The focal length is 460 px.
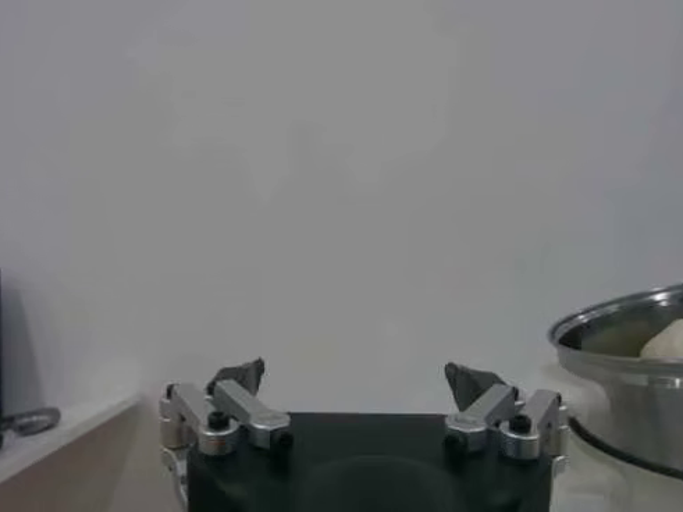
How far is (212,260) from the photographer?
75.9 centimetres

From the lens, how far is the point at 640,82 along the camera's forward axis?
0.68 metres

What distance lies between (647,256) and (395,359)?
0.40 m

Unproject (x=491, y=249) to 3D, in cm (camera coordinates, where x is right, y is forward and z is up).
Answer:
(23.0, 70.5, 0.9)

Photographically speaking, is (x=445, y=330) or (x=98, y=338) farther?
(x=98, y=338)

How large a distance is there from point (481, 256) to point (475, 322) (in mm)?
101

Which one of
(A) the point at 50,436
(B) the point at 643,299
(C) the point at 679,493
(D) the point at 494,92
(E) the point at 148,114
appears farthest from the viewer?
(E) the point at 148,114

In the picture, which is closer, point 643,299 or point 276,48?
point 643,299

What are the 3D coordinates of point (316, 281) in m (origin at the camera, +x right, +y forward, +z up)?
(-0.040, 0.737, -0.041)

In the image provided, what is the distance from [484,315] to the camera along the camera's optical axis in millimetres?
706

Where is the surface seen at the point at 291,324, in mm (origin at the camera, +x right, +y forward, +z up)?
(-81, 742, -111)

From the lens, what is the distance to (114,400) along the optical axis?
750 mm

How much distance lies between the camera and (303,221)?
741 mm

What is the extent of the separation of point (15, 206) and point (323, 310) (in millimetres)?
582

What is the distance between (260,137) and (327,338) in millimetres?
345

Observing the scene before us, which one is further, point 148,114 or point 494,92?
point 148,114

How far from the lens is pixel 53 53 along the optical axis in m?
0.80

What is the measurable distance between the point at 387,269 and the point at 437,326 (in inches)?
4.64

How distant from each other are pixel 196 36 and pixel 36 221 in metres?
0.43

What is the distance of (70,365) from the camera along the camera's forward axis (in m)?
0.79

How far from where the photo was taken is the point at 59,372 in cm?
79.1

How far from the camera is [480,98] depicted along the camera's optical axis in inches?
27.96

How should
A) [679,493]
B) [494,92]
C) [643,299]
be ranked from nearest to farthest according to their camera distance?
1. [679,493]
2. [643,299]
3. [494,92]
